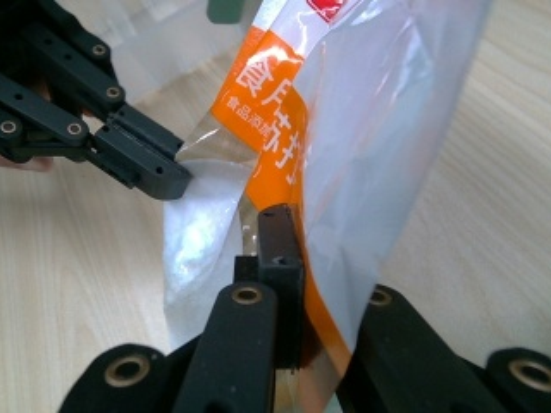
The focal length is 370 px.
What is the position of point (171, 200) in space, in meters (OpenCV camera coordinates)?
(-0.045, -0.003, 0.158)

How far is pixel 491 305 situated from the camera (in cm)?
16.5

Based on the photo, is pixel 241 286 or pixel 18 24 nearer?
pixel 241 286

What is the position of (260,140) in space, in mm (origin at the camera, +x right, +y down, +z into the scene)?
(-5, -21, 118)

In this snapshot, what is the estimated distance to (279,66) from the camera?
0.11 m

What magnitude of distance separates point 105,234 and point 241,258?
173 millimetres

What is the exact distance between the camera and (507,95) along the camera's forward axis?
0.701ft

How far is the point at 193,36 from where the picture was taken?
0.26 metres

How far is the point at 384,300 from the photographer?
2.85 inches

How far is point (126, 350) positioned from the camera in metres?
0.06

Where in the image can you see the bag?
(367,129)

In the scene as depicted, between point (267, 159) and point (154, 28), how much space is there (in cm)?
17.9

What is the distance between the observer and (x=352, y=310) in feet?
0.21

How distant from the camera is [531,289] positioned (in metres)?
0.17

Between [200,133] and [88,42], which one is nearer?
[200,133]

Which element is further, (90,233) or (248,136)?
(90,233)

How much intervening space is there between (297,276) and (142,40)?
0.748 ft

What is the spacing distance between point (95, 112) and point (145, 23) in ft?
0.75
